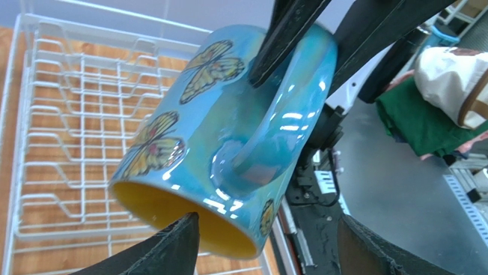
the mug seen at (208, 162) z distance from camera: 131mm
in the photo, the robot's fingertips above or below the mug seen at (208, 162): below
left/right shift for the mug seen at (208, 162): left: 24mm
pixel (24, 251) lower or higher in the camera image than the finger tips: lower
